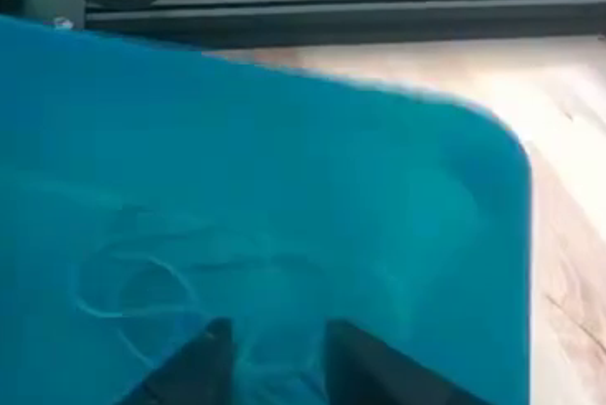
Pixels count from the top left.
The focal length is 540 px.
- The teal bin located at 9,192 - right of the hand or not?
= no
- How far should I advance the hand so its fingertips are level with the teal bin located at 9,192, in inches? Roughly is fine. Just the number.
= 4
